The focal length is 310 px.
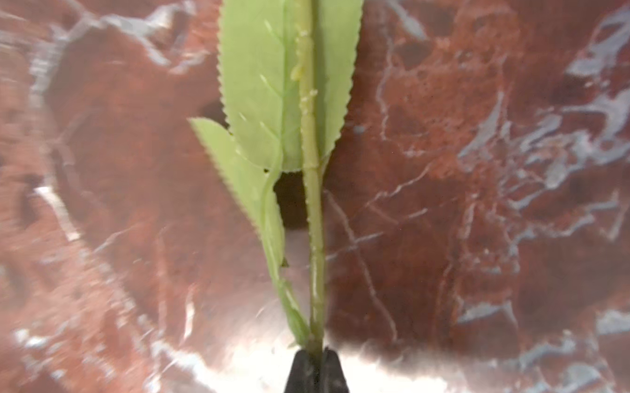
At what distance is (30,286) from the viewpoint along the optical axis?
143mm

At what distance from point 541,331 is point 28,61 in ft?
0.681

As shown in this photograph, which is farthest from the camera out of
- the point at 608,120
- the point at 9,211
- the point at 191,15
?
the point at 9,211

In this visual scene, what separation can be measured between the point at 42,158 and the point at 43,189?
0.041ft

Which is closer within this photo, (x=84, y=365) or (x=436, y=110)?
(x=436, y=110)

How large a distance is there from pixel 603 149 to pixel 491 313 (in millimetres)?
52

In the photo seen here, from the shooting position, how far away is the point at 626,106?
81mm

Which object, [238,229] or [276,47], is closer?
[276,47]

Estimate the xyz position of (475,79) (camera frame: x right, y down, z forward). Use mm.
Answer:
(45, -31, 89)

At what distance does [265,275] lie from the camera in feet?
0.371

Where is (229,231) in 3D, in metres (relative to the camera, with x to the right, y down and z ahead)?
(-0.031, 0.012, 0.115)

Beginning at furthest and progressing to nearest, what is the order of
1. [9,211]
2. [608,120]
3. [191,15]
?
[9,211] → [191,15] → [608,120]

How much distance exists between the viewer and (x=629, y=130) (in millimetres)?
82

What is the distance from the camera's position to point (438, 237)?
9.7cm

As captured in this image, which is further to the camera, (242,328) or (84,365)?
(84,365)

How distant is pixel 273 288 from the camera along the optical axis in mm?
112

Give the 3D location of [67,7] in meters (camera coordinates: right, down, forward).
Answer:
(-0.096, -0.069, 0.119)

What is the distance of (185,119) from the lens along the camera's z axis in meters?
0.113

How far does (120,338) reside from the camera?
0.134 meters

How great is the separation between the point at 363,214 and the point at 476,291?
0.130 ft

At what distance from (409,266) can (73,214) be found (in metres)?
0.136

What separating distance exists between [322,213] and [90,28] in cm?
11.1

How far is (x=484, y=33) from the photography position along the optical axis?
8.7 centimetres
